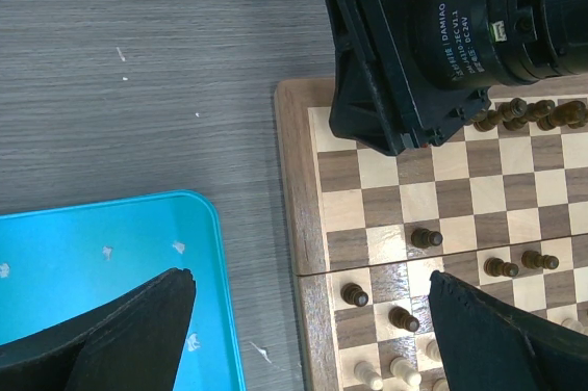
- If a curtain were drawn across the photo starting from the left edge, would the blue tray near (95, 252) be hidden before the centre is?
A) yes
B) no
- A) yes
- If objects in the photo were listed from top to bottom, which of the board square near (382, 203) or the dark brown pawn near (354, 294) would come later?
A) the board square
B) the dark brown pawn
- B) the dark brown pawn
